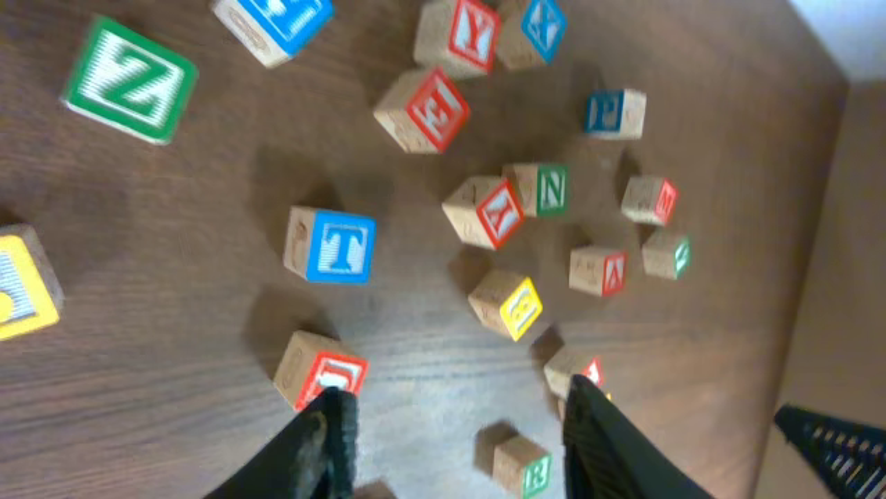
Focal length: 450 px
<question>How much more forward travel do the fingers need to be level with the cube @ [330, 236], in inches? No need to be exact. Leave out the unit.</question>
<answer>4</answer>
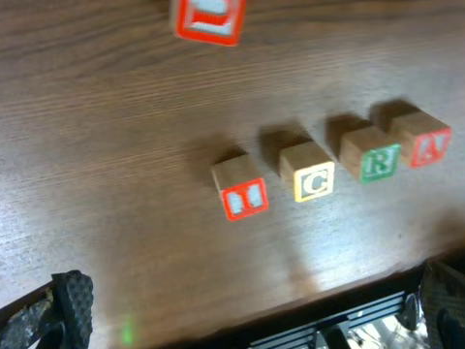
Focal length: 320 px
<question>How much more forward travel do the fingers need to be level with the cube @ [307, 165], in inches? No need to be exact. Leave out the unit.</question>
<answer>5</answer>
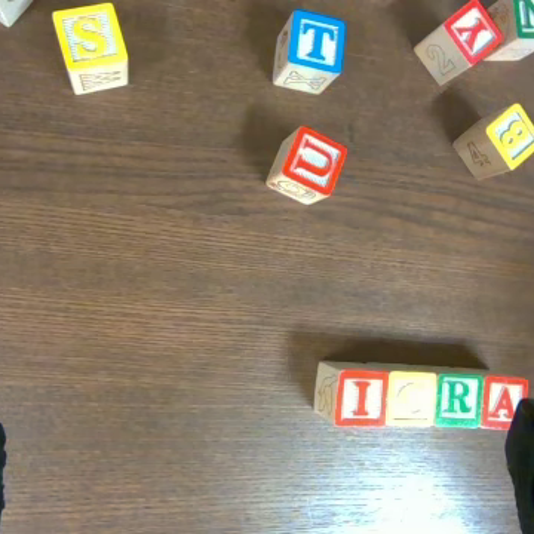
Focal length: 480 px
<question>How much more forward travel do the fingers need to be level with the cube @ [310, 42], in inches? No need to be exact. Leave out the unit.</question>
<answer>9</answer>
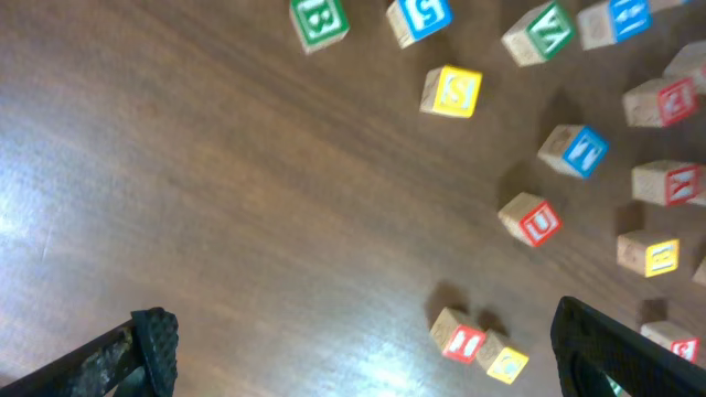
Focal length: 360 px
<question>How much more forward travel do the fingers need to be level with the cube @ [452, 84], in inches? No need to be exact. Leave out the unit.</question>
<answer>8</answer>
